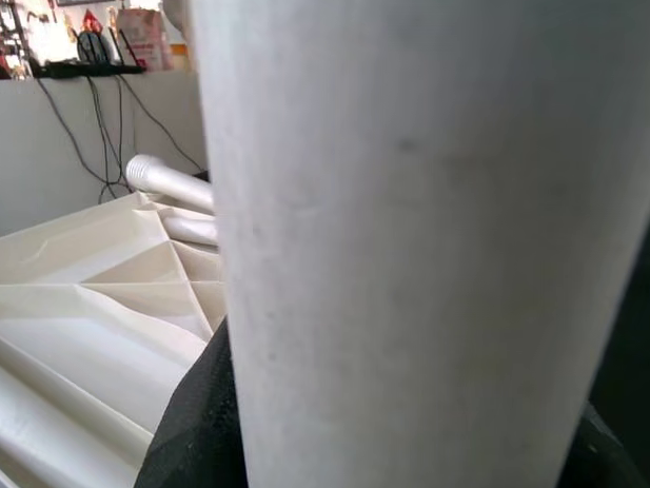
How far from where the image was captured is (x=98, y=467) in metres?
0.194

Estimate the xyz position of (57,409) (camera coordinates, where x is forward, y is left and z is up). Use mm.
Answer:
(222, 141, -87)

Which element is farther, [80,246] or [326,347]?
[80,246]

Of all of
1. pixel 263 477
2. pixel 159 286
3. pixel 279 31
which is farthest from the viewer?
pixel 159 286

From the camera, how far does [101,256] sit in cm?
39.4

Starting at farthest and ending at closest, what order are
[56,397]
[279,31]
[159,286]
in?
[159,286] > [56,397] > [279,31]

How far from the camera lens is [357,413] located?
5.4cm

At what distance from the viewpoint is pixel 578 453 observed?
2.44 inches

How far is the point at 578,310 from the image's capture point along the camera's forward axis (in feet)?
0.166

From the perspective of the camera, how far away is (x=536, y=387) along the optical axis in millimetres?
53

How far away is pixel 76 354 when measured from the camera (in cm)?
28.6

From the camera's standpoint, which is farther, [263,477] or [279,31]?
[263,477]

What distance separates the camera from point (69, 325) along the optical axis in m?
0.316

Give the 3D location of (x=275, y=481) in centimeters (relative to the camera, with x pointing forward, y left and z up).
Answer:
(6.2, 0.7, -3.4)

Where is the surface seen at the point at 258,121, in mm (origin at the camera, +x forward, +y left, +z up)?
(46, 7, 13)

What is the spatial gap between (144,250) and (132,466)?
0.241 meters

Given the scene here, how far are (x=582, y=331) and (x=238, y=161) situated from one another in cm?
4.7

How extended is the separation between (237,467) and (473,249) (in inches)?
1.80

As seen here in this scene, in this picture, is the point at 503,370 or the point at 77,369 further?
the point at 77,369

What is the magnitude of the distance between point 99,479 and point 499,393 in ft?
0.669

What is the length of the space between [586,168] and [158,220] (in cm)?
45.8

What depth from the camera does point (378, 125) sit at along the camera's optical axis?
0.136 ft
